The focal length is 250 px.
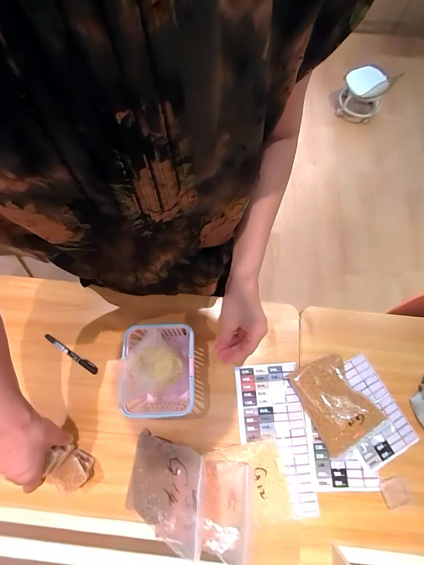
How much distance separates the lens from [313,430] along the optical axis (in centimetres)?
47.9

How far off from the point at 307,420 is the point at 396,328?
285 mm

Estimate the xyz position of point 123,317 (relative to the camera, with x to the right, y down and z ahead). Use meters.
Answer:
(-0.195, 0.077, 0.547)

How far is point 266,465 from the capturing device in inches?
17.80

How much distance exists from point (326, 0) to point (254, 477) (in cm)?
60.5

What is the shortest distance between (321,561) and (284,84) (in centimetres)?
70.7

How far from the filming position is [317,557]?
425 mm

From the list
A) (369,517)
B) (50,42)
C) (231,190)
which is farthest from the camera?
(369,517)

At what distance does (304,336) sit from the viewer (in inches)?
21.41

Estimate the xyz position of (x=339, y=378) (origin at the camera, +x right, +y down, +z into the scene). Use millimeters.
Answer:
(249, 188, 477)

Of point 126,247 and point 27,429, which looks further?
point 27,429

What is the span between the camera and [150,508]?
0.40m

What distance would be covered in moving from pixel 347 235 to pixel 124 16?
1730 millimetres

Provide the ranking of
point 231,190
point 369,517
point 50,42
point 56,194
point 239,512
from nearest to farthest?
point 50,42, point 56,194, point 231,190, point 239,512, point 369,517

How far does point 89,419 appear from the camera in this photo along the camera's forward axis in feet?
1.62

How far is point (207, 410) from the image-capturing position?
1.624 feet

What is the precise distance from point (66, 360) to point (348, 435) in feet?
1.91

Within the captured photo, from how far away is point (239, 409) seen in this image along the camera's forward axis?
0.49 meters

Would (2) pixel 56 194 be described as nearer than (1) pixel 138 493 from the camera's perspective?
Yes

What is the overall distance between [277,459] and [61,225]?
52.1 cm

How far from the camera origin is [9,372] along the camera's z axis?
1.123 ft

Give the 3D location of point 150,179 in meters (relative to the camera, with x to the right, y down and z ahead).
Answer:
(-0.051, -0.087, 0.212)

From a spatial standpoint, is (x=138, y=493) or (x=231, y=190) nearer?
(x=231, y=190)
